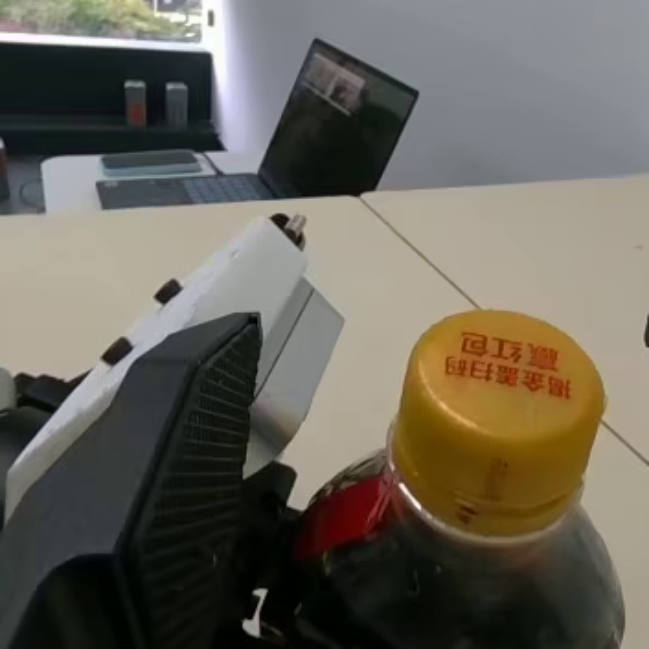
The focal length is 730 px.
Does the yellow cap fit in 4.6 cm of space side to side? Yes.
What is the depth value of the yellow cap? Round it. 9 cm.
